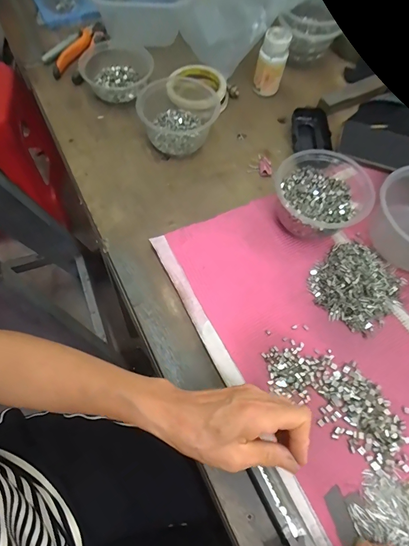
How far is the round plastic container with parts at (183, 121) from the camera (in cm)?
50.9
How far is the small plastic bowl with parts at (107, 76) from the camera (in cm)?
55.2
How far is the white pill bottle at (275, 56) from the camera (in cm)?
54.6
